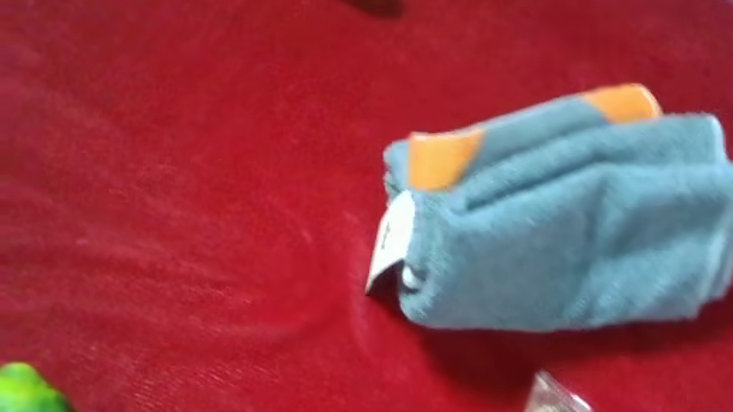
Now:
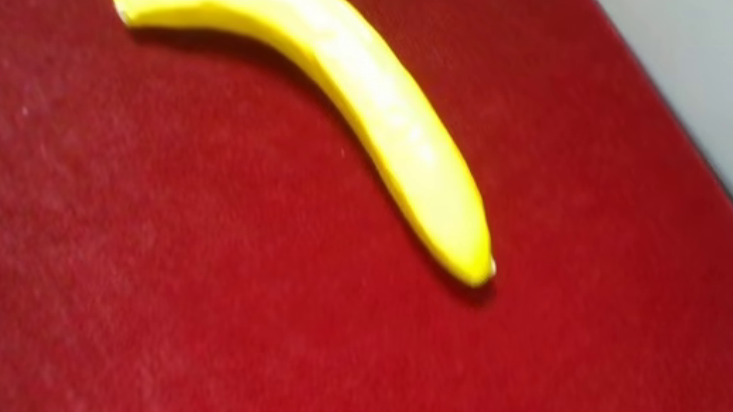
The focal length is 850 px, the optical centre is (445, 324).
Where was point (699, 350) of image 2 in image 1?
[572, 1]
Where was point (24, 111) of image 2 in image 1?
[35, 9]
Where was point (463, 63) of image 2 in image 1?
out of view
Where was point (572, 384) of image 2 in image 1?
[489, 52]
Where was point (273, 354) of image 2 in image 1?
[266, 102]
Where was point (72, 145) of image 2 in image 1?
[75, 19]
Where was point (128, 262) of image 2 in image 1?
[141, 77]
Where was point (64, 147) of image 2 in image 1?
[70, 22]
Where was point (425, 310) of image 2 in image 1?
[361, 40]
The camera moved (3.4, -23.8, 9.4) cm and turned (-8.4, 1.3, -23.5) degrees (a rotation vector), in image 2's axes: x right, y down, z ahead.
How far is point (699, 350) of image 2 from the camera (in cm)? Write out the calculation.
In image 1: (572, 1)
Lens distortion: small
Corrected for the turn = (572, 1) rotated by (8.4, -1.3, 23.5) degrees = (712, -65)
Parallax in y = -65 - 350 = -415 px
Pixels from centre = -65 - 324 = -389 px
Depth = (focal length * move down - pixels from centre * move ahead) / parallax = (850 * (-23.8) - (-389) * 9.4) / (-415) = (-20230 - (-3656.6)) / (-415) = -16573.4 / (-415) = 39.9 cm
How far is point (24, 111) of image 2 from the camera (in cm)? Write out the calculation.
In image 1: (35, 9)
Lens distortion: small
Corrected for the turn = (35, 9) rotated by (8.4, -1.3, 23.5) degrees = (178, -303)
Parallax in y = -303 - 111 = -414 px
Pixels from centre = -303 - 324 = -627 px
Depth = (focal length * move down - pixels from centre * move ahead) / parallax = (850 * (-23.8) - (-627) * 9.4) / (-414) = (-20230 - (-5893.8)) / (-414) = -14336.2 / (-414) = 34.6 cm
